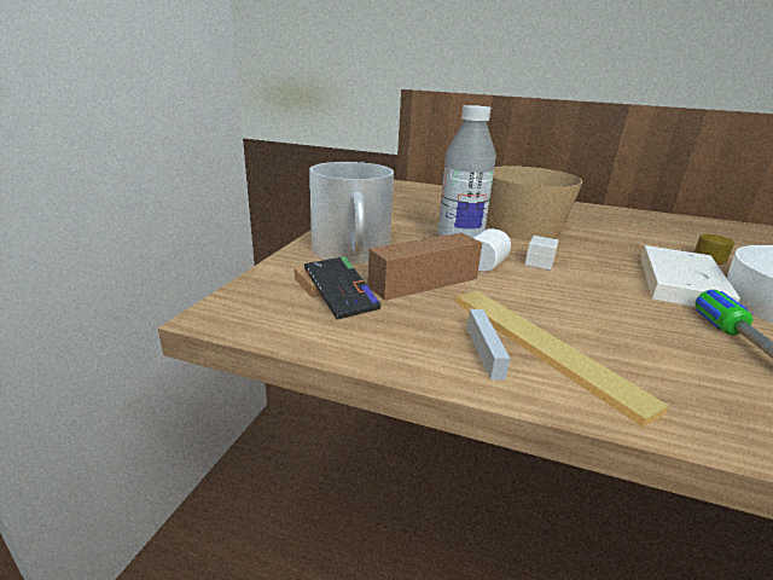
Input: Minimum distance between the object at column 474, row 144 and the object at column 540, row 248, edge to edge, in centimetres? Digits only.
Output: 6
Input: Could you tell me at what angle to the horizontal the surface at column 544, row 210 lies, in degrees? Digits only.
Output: 80
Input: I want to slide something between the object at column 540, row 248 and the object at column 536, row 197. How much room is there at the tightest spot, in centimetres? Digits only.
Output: 6
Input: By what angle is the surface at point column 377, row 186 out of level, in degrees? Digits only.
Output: 90
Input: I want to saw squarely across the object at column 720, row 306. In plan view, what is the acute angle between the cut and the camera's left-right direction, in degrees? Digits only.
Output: 1
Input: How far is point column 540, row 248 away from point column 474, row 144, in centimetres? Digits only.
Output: 13
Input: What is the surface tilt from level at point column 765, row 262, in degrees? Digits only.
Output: 85
